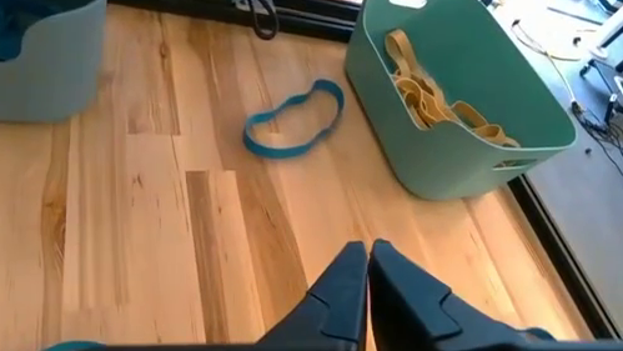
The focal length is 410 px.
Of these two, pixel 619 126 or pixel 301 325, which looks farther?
pixel 619 126

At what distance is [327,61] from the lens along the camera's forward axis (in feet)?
1.752

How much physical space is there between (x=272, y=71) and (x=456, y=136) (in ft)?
0.764

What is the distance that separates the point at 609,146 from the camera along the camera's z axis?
2.668m

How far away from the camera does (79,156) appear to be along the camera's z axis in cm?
33.7

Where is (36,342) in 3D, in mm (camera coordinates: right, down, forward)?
(-169, 103, 253)

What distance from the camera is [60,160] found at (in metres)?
0.329

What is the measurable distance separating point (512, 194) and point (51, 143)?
0.507 meters

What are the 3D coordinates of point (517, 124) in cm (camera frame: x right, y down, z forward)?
(25.3, -6.3, 48.5)

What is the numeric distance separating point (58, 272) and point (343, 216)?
0.236m

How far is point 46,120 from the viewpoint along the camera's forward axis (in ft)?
1.103

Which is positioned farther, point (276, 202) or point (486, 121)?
point (486, 121)

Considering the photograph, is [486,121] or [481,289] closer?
[481,289]

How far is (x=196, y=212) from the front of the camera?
344 millimetres

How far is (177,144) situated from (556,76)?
329.4cm

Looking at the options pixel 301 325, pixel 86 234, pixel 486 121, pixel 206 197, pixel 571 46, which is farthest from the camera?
pixel 571 46

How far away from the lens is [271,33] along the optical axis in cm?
51.0

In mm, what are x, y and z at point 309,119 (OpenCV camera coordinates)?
(-2, -63, 459)

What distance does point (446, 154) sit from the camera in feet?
1.238

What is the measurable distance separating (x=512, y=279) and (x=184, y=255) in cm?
34.1

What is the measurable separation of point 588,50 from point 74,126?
165.13 inches

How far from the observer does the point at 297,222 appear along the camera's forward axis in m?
0.374

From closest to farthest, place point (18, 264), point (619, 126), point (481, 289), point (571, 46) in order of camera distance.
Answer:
1. point (18, 264)
2. point (481, 289)
3. point (619, 126)
4. point (571, 46)
